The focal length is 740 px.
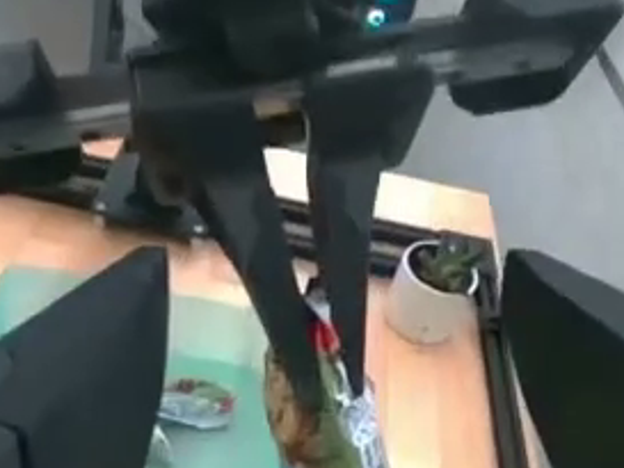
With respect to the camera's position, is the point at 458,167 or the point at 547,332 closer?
the point at 547,332

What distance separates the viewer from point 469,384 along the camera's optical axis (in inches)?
29.05

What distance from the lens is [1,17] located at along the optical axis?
2634 mm

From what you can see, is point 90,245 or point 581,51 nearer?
point 581,51

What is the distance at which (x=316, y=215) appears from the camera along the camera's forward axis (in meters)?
0.19

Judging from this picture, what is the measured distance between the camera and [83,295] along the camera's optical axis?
90 millimetres

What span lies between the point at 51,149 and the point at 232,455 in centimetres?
46.1

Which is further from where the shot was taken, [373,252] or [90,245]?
[373,252]

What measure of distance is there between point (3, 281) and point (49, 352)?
0.60 m

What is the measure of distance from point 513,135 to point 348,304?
2778mm

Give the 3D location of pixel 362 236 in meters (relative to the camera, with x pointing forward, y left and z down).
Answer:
(0.184, -0.012, 0.000)

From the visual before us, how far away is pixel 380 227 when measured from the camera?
85.6 cm

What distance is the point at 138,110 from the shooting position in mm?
179

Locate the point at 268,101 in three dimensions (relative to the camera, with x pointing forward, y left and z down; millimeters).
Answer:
(189, 12, -35)

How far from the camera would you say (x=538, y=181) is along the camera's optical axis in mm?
2631

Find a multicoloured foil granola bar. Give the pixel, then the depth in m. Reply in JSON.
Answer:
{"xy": [325, 450], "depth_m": 0.177}

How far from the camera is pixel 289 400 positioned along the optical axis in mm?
179

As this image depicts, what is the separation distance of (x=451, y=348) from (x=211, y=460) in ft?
0.92
